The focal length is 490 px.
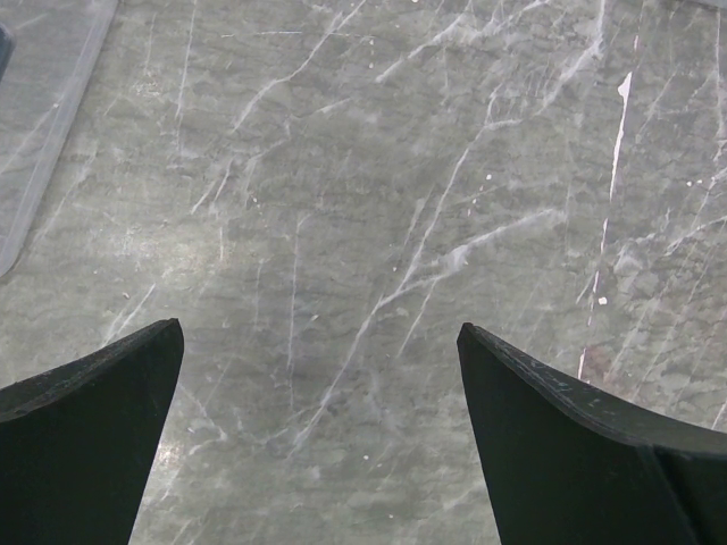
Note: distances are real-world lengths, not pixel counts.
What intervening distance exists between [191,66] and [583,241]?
29.7 cm

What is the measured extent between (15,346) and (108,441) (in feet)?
0.732

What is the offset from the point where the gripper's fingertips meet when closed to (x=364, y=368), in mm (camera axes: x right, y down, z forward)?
(14, 45, 174)

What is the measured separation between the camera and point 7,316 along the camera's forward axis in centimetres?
26.8

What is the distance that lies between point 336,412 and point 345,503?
60 mm

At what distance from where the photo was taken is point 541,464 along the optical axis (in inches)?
3.61

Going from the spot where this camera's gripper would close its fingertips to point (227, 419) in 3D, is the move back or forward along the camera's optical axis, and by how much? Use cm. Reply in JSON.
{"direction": "forward", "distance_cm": 15.1}

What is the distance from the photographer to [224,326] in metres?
0.300

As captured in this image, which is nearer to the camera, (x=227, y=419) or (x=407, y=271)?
(x=227, y=419)

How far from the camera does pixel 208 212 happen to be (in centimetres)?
29.9

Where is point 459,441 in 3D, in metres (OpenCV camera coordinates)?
(0.065, 0.116, 0.340)

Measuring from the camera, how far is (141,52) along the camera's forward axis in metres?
0.291

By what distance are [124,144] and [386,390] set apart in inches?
8.89

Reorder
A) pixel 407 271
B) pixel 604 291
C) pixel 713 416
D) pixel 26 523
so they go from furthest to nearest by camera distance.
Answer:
pixel 713 416
pixel 604 291
pixel 407 271
pixel 26 523

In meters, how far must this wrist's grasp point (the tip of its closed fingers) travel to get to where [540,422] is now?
0.074

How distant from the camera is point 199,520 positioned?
294 mm

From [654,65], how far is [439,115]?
0.188 m

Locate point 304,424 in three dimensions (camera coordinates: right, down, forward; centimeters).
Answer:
(-3.8, 9.7, 31.2)

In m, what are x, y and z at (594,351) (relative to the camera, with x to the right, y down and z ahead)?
(0.170, 0.059, 0.370)

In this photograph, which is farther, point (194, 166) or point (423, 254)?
point (423, 254)

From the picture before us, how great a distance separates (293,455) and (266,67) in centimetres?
24.9

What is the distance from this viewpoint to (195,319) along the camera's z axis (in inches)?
11.65

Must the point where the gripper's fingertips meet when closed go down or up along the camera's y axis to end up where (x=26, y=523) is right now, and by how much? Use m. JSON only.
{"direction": "down", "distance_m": 0.021}

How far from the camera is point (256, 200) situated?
307 mm

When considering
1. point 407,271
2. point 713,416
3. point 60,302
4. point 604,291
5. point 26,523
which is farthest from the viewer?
point 713,416

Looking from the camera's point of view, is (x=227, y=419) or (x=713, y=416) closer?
(x=227, y=419)

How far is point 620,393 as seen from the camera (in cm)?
37.5
